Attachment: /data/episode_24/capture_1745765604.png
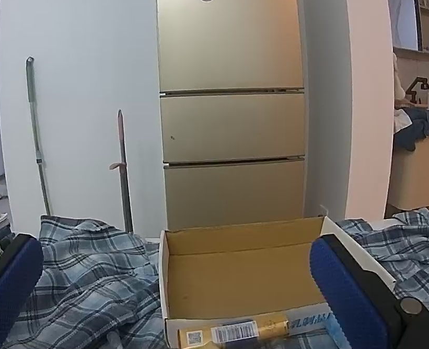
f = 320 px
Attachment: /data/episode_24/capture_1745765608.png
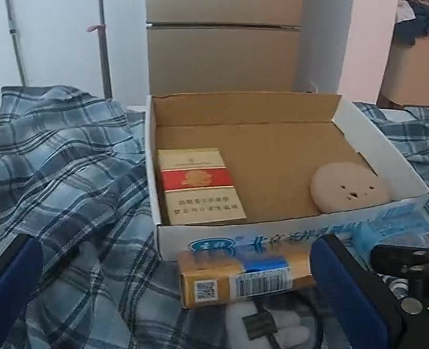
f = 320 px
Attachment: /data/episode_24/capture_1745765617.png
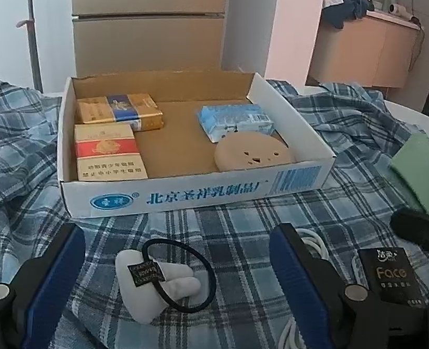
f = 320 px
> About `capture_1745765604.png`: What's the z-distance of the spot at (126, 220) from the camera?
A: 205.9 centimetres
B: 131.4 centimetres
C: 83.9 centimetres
B: 131.4 centimetres
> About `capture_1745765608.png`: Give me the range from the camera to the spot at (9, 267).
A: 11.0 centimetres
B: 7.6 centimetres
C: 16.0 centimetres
B: 7.6 centimetres
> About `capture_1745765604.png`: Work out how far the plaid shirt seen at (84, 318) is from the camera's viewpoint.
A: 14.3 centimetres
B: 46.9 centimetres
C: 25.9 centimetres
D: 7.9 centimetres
C: 25.9 centimetres
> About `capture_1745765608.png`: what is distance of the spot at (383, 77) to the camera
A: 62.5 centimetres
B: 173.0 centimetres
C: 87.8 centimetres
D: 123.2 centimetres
D: 123.2 centimetres
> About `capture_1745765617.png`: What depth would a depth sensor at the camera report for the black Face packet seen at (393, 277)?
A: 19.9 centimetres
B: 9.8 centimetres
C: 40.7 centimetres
A: 19.9 centimetres
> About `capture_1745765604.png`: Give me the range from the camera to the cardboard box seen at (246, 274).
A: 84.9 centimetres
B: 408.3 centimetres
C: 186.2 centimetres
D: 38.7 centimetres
D: 38.7 centimetres
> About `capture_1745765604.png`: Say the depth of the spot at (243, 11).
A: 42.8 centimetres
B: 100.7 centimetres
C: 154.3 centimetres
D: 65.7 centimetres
B: 100.7 centimetres
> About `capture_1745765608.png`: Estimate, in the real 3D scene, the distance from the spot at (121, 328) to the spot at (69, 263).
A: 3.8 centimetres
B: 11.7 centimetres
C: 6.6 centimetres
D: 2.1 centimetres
C: 6.6 centimetres
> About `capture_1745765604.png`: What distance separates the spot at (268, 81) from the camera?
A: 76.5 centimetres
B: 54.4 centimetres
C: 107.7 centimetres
C: 107.7 centimetres
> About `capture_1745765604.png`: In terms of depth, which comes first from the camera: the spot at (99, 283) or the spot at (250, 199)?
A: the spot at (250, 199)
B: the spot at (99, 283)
B: the spot at (99, 283)
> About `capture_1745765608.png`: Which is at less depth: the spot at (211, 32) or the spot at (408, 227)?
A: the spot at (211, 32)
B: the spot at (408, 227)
B: the spot at (408, 227)
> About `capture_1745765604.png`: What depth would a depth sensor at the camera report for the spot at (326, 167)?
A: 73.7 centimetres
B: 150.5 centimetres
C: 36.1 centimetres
B: 150.5 centimetres
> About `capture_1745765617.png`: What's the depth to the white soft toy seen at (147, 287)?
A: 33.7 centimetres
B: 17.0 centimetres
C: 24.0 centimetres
B: 17.0 centimetres
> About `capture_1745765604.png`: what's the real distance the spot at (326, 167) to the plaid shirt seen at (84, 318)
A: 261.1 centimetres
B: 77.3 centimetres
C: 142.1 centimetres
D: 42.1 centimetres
C: 142.1 centimetres
